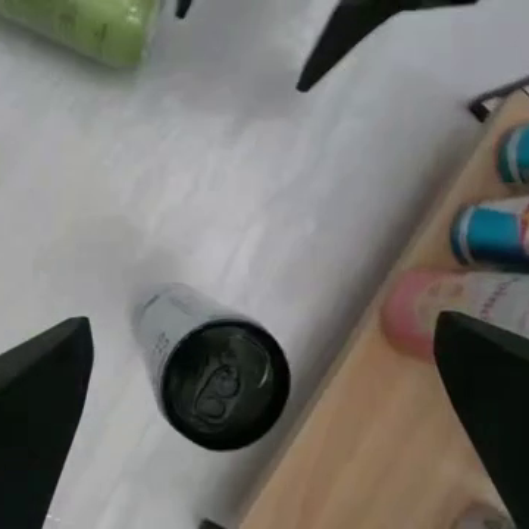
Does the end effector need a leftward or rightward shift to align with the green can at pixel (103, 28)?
Left, as far as I can tell.
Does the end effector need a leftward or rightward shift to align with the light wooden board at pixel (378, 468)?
Right, as far as I can tell.
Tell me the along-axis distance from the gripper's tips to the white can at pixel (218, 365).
It's 7.0 centimeters.
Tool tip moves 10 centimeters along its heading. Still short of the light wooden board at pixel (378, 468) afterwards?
yep
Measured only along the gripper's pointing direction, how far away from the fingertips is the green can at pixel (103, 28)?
It's 20.7 centimeters.
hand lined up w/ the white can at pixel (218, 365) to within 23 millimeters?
nope
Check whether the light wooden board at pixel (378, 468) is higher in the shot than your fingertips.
Nope.
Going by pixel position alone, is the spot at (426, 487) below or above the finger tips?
In the image, the spot at (426, 487) is below the finger tips.
